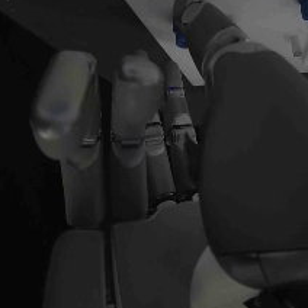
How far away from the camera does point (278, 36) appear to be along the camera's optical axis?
144 millimetres

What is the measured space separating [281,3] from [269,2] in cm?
1.0

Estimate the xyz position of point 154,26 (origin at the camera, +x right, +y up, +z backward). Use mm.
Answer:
(-3, 85, -152)

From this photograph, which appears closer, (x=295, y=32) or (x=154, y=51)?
(x=295, y=32)

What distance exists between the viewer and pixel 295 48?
0.452 ft

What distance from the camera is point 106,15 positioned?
0.151 m

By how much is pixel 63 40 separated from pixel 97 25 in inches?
2.20

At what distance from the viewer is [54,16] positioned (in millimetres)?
156

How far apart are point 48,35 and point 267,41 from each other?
23.5 centimetres

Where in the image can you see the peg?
[179, 38]

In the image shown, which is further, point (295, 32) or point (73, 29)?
point (73, 29)

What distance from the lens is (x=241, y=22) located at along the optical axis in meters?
0.133

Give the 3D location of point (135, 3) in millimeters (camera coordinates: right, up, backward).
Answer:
(-18, 87, -127)

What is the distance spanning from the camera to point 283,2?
3.98 inches

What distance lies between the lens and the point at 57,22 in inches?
6.46

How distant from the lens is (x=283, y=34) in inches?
5.44
